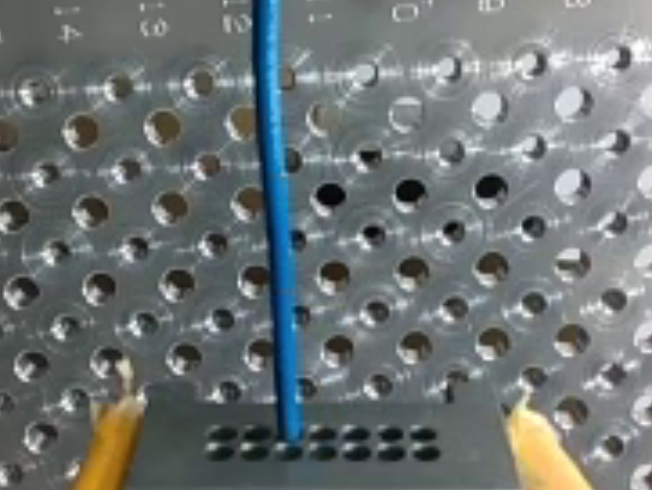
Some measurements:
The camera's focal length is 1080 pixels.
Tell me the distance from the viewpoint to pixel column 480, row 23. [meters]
~0.260 m
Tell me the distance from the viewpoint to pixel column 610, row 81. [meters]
~0.263 m
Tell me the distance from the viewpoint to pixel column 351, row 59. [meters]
~0.262 m
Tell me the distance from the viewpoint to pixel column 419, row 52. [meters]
~0.262 m
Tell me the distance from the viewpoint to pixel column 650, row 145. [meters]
~0.267 m
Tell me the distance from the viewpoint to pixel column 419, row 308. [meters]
~0.277 m
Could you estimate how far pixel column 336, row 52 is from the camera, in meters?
~0.262 m
